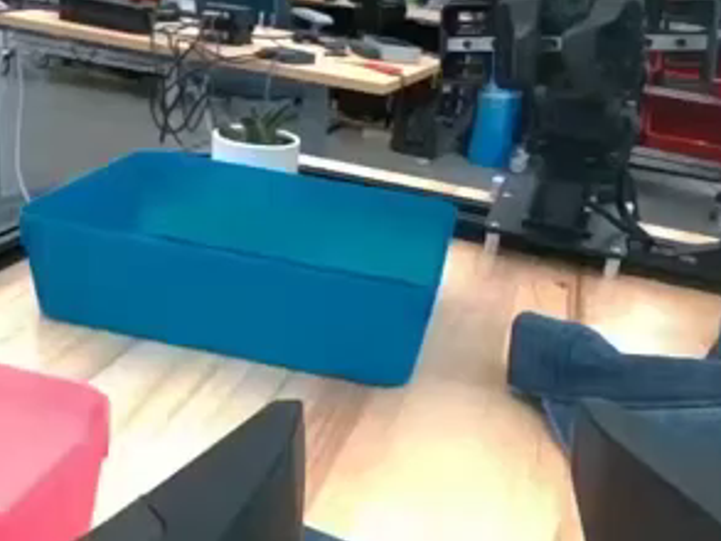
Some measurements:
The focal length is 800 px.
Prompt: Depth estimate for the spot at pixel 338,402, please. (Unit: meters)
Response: It's roughly 0.441 m from the lens.

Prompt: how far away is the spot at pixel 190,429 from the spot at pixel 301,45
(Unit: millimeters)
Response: About 2081 mm, straight-line.

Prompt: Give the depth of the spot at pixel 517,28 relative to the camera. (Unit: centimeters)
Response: 53.0 cm.

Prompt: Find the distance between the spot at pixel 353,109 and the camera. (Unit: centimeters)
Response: Estimated at 315.5 cm.

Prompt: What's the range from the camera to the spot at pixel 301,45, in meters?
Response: Around 2.345 m.

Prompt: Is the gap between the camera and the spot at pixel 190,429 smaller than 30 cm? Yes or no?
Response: No.

